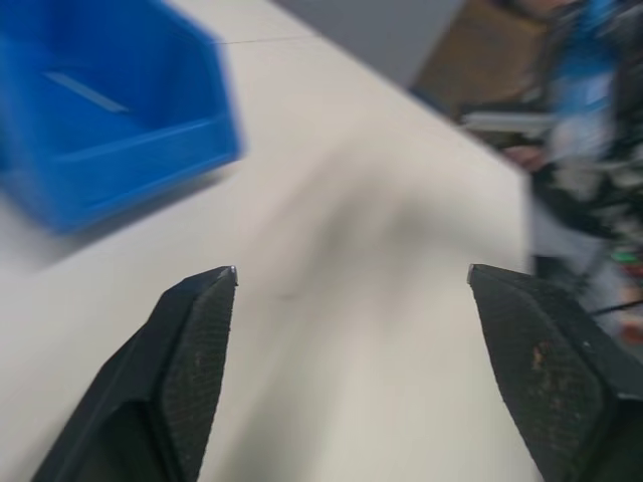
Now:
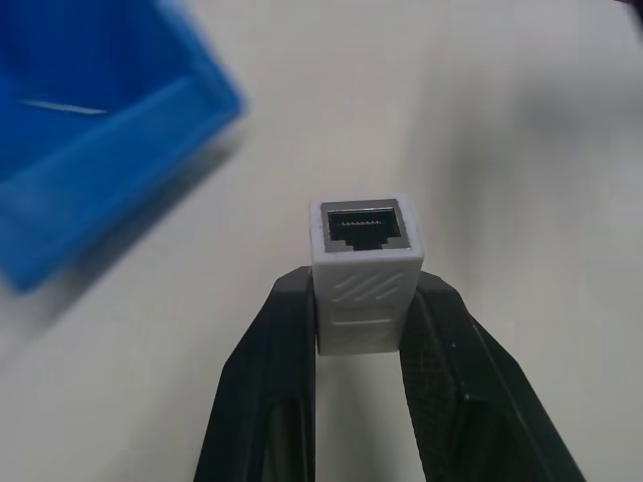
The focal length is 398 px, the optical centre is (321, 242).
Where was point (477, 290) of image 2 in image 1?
[400, 332]
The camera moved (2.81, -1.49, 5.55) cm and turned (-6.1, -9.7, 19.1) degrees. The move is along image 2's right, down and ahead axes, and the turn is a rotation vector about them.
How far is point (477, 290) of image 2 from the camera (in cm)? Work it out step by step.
Match in image 1: (400, 332)
Lens distortion: small
Without the rotation = (400, 332) rotated by (6.1, 9.7, -19.1) degrees = (490, 249)
Parallax in y = 249 − 290 = -41 px
Pixels from centre = 249 − 242 = 7 px
Depth = (focal length × move down − pixels from centre × move ahead) ÷ parallax = (398 × (-1.49) − 7 × 5.55) ÷ (-41) = (-593.02 − 38.85) ÷ (-41) = -631.87 ÷ (-41) = 15.4 cm
